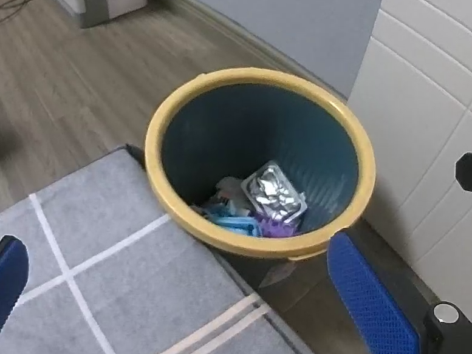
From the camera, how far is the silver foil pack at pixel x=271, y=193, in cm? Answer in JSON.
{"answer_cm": 56}
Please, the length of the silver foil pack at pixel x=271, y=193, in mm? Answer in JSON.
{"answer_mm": 98}
